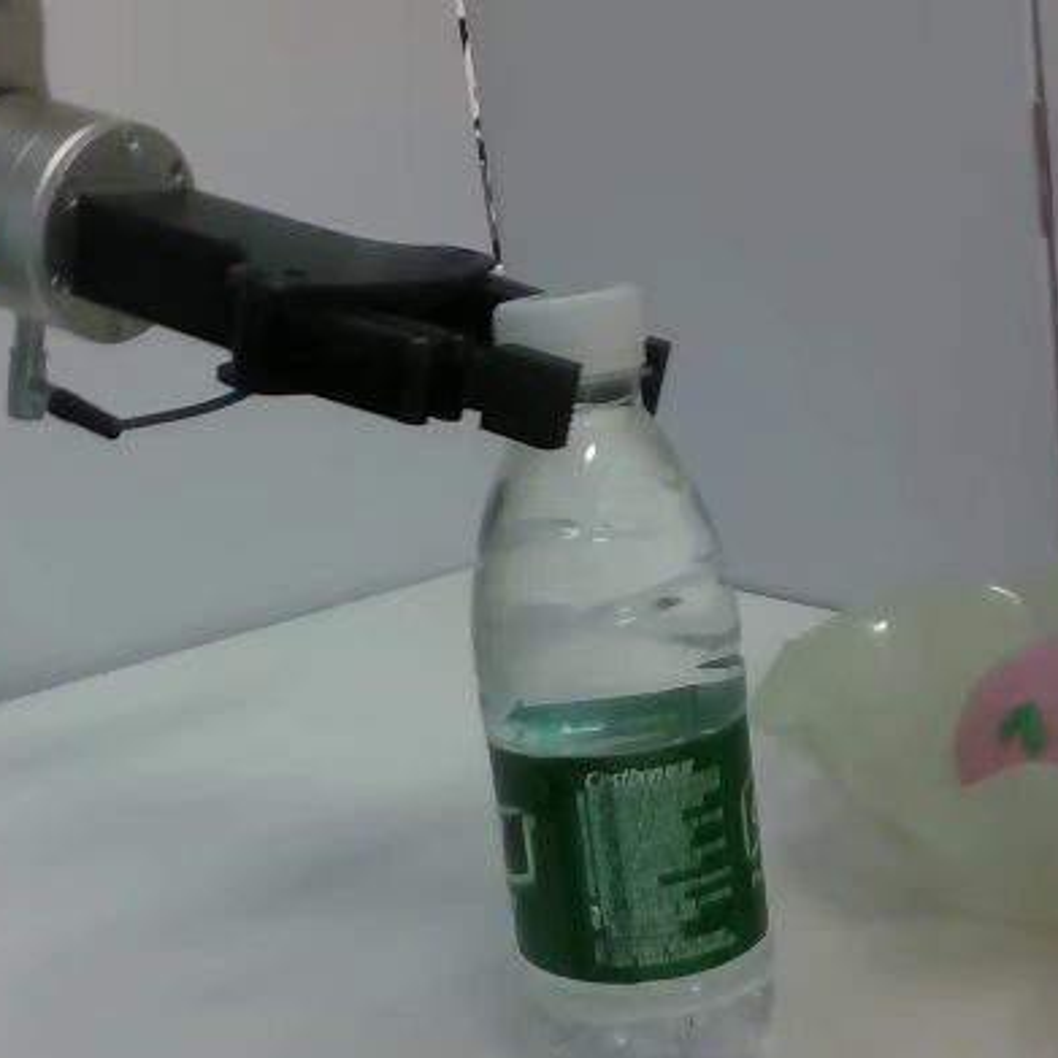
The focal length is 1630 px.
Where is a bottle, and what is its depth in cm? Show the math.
Pixel: (610, 669)
Edge pixels: (485, 719), (746, 692)
Span in pixels = sqrt((746 - 485)^2 + (719 - 692)^2) = 262 px
Actual span: about 6.0 cm
Distance from the camera = focal length * actual span / span in pixels = 1630 * 6.0 / 262 = 37.3 cm
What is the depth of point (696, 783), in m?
0.368
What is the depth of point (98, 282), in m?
0.426
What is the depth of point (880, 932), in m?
0.466
